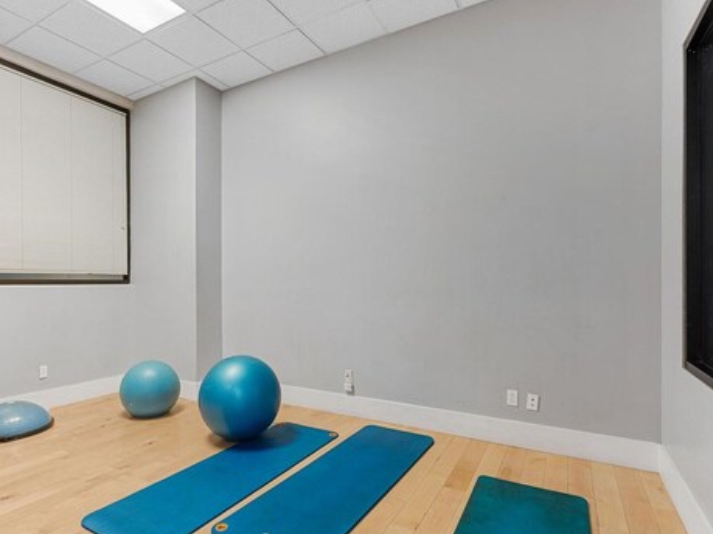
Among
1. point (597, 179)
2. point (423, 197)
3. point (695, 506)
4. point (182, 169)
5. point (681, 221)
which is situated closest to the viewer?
point (695, 506)

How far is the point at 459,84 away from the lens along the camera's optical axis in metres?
3.21

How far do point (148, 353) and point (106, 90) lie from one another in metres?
2.61

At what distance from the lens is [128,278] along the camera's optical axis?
4266 millimetres

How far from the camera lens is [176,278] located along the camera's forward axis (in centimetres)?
399

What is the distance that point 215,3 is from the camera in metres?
2.93

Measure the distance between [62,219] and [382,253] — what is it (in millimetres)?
2878

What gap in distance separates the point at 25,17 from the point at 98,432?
3000 millimetres

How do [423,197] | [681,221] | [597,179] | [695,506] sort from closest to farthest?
[695,506] → [681,221] → [597,179] → [423,197]

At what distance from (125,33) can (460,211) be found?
2833 mm

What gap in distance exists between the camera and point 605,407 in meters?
2.77

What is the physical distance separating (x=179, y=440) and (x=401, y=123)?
281 centimetres

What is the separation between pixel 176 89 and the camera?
4.07 metres

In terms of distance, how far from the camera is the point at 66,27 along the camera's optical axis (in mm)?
3017

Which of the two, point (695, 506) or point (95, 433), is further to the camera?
point (95, 433)

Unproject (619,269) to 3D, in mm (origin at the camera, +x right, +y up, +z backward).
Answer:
(1523, -18, -2747)

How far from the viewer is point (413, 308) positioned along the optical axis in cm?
333

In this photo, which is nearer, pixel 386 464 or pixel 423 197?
pixel 386 464

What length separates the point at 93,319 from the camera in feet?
12.7

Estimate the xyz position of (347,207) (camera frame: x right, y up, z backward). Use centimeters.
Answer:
(-9, 49, -360)

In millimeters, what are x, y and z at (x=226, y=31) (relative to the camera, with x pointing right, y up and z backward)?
(-998, 1777, -3252)

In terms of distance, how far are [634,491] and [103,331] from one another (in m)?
4.20

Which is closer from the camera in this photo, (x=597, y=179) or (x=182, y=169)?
(x=597, y=179)
